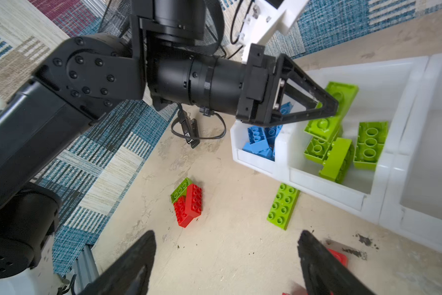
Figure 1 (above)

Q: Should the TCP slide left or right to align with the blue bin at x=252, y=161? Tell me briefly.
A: The blue bin at x=252, y=161 lies to the gripper's right.
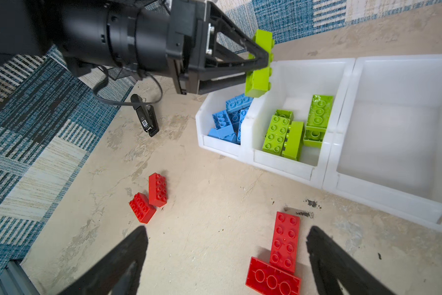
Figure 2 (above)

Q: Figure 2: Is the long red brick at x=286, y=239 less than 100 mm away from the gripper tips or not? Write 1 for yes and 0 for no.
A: 0
